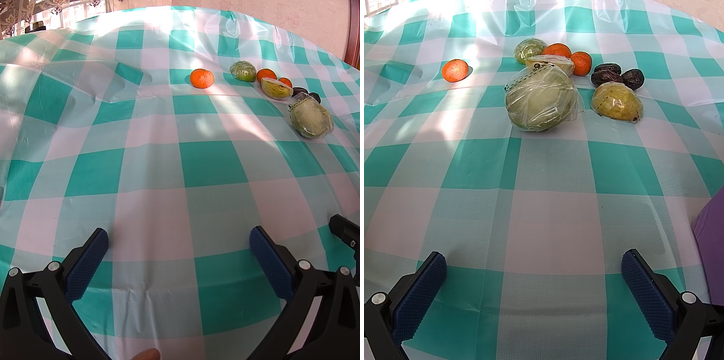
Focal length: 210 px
Camera-wise, the pomelo cluster oranges seen at (557, 51) or the wrapped pear seen at (617, 105), which is closer?
[1] the wrapped pear
[2] the pomelo cluster oranges
=> [1]
What is the depth value of the lone orange seen at (455, 70)?
[1] 125mm
[2] 253mm
=> [2]
How far from the camera would you say the big wrapped pomelo seen at (541, 100) is?
[1] 258mm
[2] 158mm
[3] 421mm
=> [2]
